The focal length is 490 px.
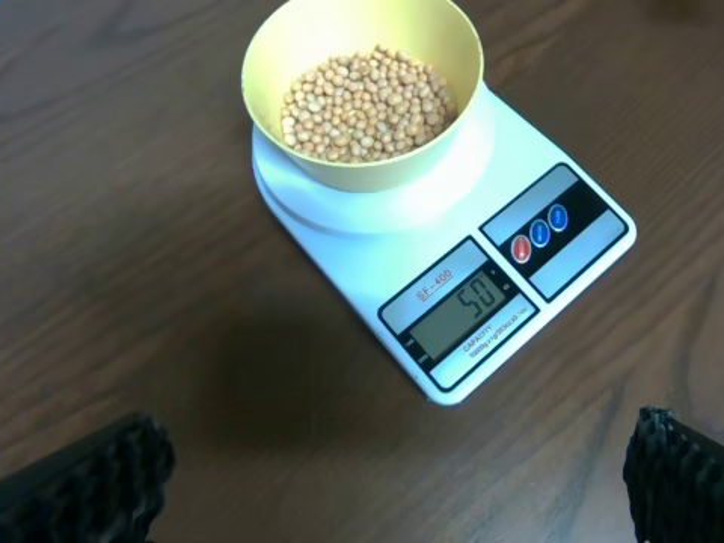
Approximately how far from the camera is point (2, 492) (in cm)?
6.5

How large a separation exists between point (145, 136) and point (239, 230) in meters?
0.105

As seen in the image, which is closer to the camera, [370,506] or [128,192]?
[370,506]

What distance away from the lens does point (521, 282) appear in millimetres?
256

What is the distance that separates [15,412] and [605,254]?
1.092ft

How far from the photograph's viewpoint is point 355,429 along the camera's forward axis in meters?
0.253

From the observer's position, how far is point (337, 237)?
271 millimetres

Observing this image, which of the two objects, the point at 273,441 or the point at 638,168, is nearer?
the point at 273,441

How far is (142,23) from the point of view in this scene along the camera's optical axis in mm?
390

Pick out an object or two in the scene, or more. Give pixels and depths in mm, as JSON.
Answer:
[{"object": "small pale-yellow round bowl", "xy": [365, 27], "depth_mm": 283}, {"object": "tiny tan beans", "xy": [367, 104], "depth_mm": 268}, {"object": "flat white kitchen scale", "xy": [367, 248], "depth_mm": 266}, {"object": "grey display", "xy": [462, 306], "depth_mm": 253}]

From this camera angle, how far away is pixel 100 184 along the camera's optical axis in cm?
33.4

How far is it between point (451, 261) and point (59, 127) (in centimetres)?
29.2

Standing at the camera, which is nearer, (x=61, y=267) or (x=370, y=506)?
(x=370, y=506)

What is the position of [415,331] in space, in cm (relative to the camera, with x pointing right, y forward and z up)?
(2.8, 25.0, -3.1)

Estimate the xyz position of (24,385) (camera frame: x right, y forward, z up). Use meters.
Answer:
(-0.186, 0.285, -0.063)

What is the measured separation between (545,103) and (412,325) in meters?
0.184

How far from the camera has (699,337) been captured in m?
0.249

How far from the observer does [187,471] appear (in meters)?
0.256
